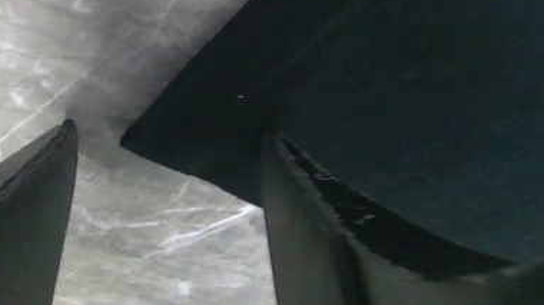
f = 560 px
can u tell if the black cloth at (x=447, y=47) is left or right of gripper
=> Right.
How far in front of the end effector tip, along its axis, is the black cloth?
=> 0.009 meters.
